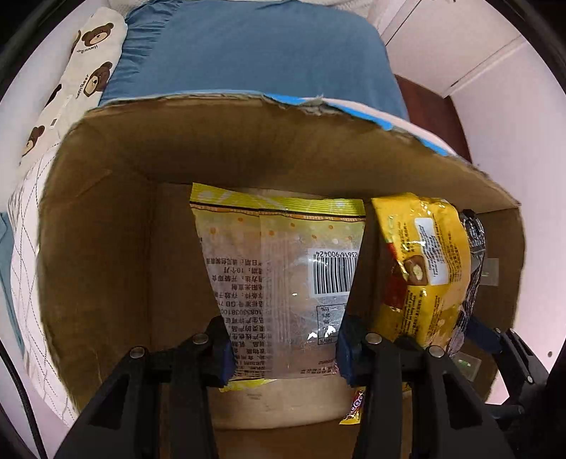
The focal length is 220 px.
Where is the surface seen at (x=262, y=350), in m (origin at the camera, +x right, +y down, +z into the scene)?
(-0.009, 0.053, 0.084)

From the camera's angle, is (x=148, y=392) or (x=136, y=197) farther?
(x=136, y=197)

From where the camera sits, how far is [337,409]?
157mm

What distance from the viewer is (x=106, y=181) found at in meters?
0.083

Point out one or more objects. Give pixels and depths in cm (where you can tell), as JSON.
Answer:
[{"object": "checked tablecloth", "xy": [26, 219]}, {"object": "bear-print pillow", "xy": [83, 66]}, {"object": "open cardboard box", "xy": [104, 230], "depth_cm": 8.6}, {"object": "small bright wrapper", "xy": [355, 406], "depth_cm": 14.7}]

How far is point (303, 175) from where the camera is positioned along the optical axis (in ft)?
0.418

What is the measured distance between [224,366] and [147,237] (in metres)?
0.112

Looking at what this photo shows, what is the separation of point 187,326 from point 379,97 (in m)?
0.812

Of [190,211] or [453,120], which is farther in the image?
[453,120]

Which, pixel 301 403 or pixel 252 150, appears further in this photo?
pixel 301 403

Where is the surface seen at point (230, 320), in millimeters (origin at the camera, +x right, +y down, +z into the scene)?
(-22, 37, 83)

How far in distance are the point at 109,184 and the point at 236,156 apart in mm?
70

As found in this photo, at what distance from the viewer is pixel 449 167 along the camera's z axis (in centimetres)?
9.3

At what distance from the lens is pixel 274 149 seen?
99 millimetres

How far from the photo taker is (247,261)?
0.285 ft

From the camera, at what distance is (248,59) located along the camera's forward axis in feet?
1.837

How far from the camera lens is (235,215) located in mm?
90

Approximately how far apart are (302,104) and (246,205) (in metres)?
0.048
